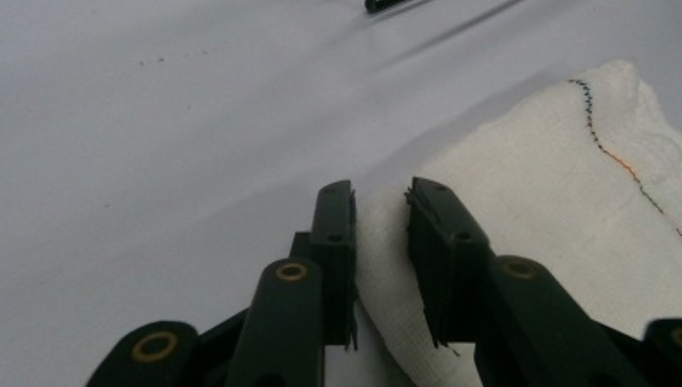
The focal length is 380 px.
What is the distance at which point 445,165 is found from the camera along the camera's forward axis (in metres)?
0.103

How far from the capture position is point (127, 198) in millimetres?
108

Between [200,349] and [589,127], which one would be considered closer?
[200,349]

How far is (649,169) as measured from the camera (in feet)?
0.388

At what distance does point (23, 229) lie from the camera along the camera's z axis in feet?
0.326

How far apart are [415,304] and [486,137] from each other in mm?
52

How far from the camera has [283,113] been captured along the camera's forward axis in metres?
0.129

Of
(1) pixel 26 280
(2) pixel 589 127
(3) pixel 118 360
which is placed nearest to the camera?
(3) pixel 118 360

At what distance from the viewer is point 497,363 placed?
0.061 m

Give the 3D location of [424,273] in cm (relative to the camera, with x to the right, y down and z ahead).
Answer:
(1.8, 1.7, 8.2)

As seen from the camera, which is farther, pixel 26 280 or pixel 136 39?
pixel 136 39

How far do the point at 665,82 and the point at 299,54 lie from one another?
0.573 feet

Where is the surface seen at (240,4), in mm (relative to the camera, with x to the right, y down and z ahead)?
(-39, -73, 145)

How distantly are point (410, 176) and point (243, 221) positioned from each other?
57 mm

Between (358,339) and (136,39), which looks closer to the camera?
(358,339)

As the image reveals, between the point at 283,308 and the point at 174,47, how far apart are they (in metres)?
0.111

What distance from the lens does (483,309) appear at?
6.7cm

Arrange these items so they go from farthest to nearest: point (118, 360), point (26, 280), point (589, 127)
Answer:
point (589, 127), point (26, 280), point (118, 360)

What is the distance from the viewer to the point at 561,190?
0.105 m

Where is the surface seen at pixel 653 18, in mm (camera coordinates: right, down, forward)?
(166, -93, 198)

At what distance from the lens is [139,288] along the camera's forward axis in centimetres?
9.9

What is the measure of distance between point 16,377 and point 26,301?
1.7 cm

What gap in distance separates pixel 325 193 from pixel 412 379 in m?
0.047
